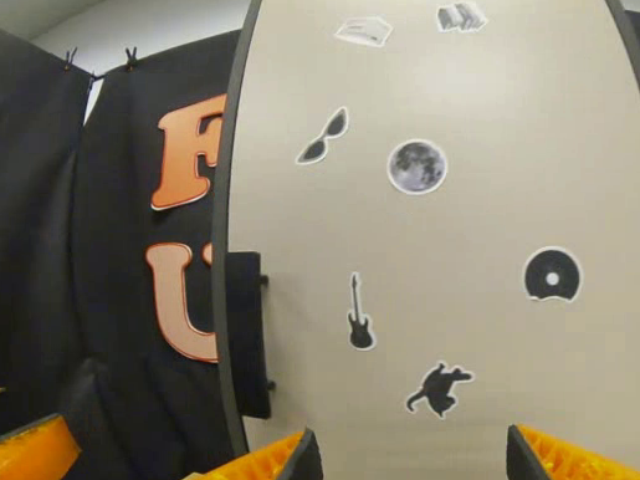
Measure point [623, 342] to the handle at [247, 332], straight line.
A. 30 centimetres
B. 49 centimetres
A

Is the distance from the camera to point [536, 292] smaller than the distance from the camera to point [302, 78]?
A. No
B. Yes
B

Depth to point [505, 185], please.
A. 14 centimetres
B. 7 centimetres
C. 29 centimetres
C

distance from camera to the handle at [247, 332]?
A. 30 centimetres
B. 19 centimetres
A

